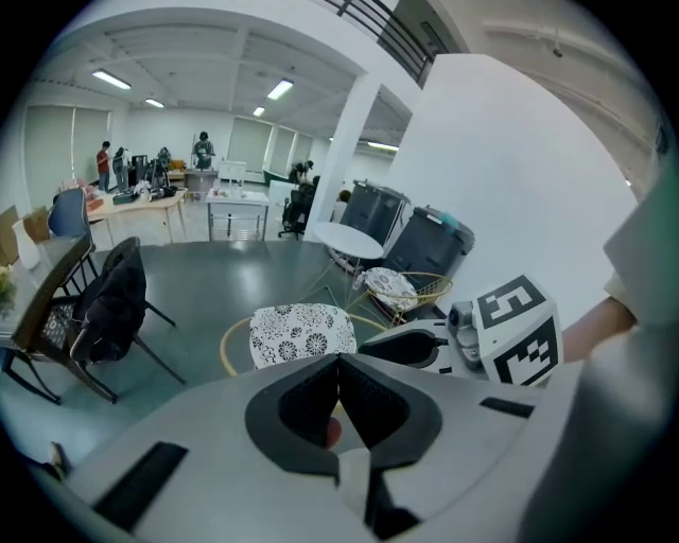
Find the distance between the cushion located at x=301, y=333 and the camera. Answer in meters. Reply in plain English. 0.60 m from the camera.
Distance between the spot at pixel x=446, y=247 and the cushion located at x=301, y=333 please
Answer in meters. Reply in plain English. I get 1.18 m.
Tell me: the spot at pixel x=460, y=362 or the spot at pixel x=284, y=278, which is nearer the camera? Reply in plain English. The nearer one is the spot at pixel x=460, y=362.
How far back from the lens is the spot at pixel x=313, y=276 in meters? Reply in plain English. I'd say 1.71 m.
The spot at pixel x=265, y=332 — depth in meters? Reply in plain English. It's about 0.52 m away.
For this image, is the spot at pixel x=309, y=295 less than 0.6 m away from the camera? no
